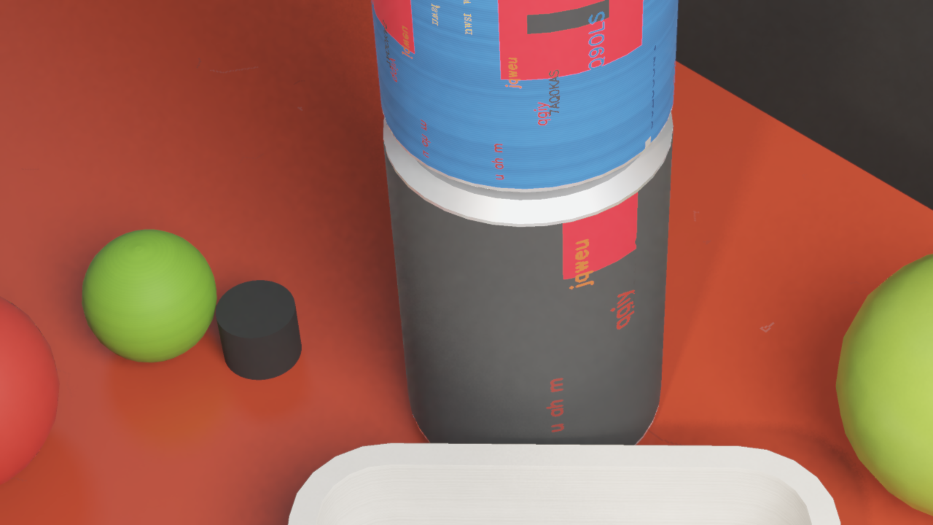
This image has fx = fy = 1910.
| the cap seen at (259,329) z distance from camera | 559 mm |
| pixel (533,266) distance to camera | 472 mm |
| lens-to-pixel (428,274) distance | 490 mm |
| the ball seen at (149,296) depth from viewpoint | 550 mm |
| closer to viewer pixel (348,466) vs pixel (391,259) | pixel (348,466) |
